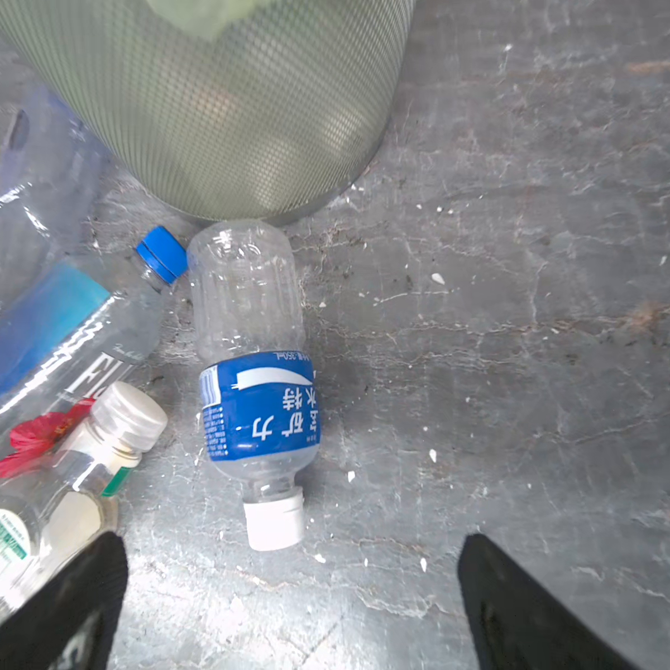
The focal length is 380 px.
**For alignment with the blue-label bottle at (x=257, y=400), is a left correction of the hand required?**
yes

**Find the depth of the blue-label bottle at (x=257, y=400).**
18.1 centimeters

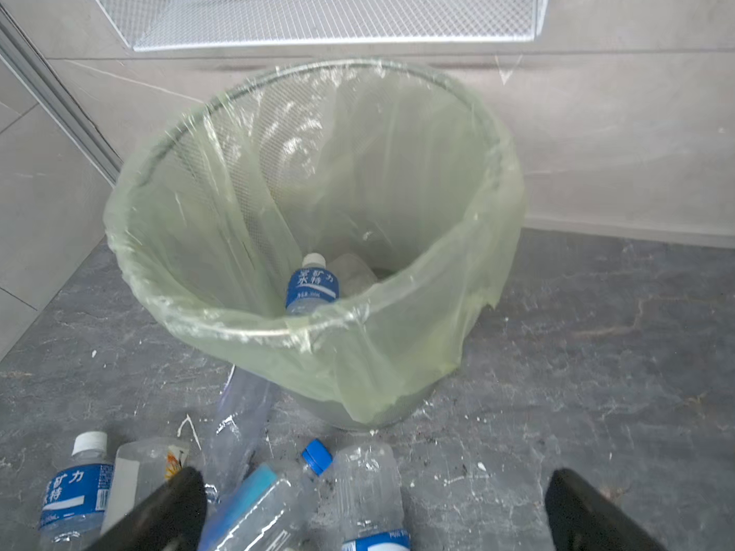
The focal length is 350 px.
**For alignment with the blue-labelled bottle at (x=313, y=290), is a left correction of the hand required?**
yes

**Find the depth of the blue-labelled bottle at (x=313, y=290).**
30.8 centimeters

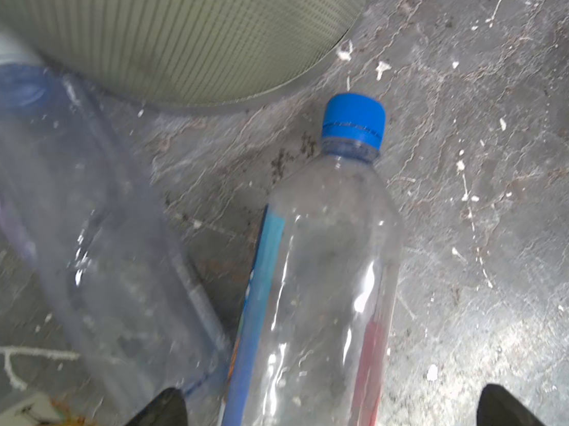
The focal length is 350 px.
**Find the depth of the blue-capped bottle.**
13.7 centimeters

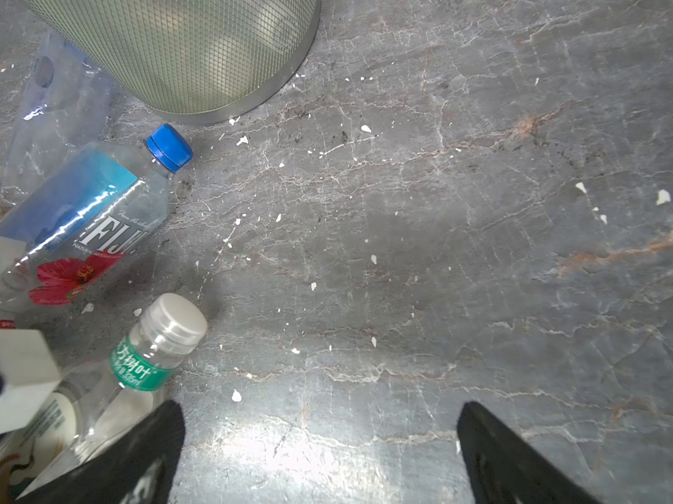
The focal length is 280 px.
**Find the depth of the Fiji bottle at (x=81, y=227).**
20.3 centimeters

